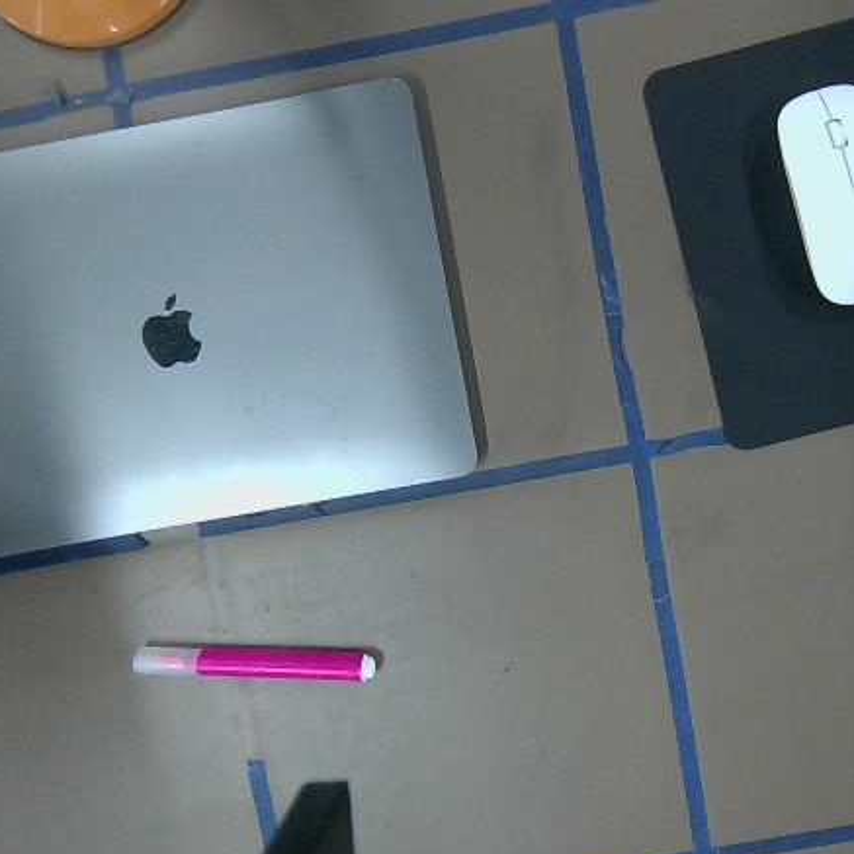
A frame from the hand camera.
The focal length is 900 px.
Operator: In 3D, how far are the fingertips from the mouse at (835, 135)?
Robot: Approx. 40 cm
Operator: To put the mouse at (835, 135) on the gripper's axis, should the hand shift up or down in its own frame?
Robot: Up
